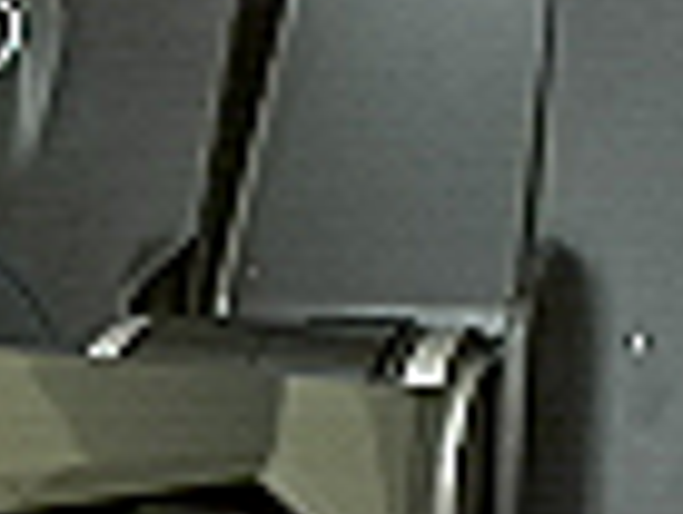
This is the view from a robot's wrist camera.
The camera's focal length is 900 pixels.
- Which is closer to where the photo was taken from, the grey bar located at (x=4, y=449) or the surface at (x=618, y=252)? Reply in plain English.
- The grey bar located at (x=4, y=449) and the surface at (x=618, y=252) differ in depth, and the closer of them is the grey bar located at (x=4, y=449).
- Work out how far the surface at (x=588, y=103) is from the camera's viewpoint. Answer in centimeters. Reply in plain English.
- Looking through the camera, the surface at (x=588, y=103) is about 43.7 cm away.
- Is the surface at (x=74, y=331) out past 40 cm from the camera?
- yes
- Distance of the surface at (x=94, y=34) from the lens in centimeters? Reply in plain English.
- Seen from the camera, the surface at (x=94, y=34) lies at a depth of 58.4 cm.
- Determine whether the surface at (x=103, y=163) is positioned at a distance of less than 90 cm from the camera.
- yes
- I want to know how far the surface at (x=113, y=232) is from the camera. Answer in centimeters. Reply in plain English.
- The distance between the camera and the surface at (x=113, y=232) comes out to 53.4 cm.
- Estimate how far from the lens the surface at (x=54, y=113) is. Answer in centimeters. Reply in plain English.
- The distance between the camera and the surface at (x=54, y=113) comes out to 58.0 cm.
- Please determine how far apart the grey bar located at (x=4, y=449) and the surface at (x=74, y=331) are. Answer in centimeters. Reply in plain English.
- In the real scene, the grey bar located at (x=4, y=449) and the surface at (x=74, y=331) are separated by 34.5 cm, point to point.
